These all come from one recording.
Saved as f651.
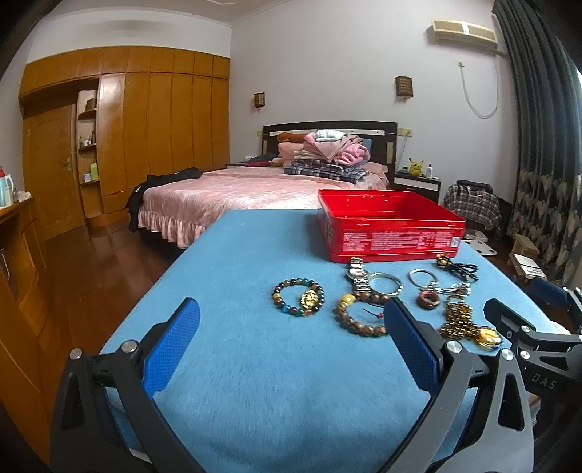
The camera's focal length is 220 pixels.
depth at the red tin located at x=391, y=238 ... 0.31 meters
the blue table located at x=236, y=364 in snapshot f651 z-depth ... 0.16 meters
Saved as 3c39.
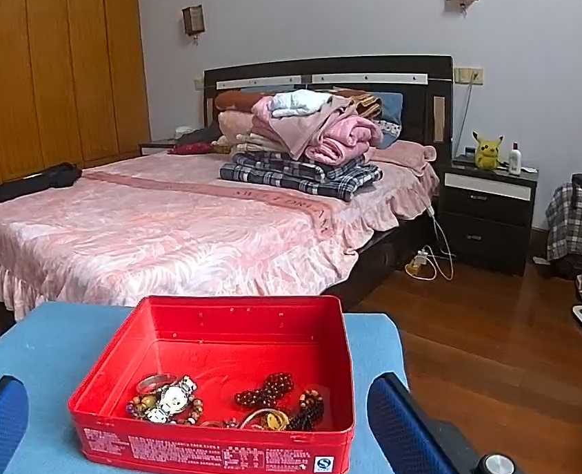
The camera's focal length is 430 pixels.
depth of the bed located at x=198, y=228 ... 1.13 meters
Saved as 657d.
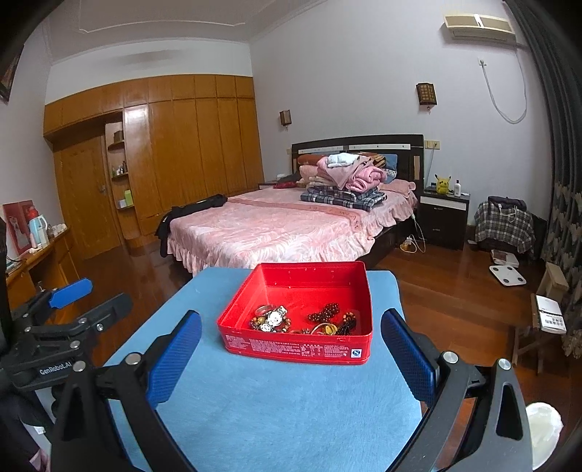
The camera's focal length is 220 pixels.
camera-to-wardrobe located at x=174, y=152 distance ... 2.71 meters
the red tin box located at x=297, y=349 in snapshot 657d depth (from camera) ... 0.31 meters
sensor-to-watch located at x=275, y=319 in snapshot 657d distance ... 0.40 meters
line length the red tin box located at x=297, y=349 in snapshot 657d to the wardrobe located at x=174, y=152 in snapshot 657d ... 3.31 meters
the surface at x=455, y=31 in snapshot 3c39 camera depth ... 2.06 meters
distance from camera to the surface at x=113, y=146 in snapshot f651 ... 1.98 meters
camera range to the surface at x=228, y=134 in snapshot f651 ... 3.53 meters
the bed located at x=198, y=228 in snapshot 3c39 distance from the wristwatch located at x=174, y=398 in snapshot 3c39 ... 0.78 meters
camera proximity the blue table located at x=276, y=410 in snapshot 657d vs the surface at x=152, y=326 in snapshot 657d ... the blue table located at x=276, y=410 in snapshot 657d
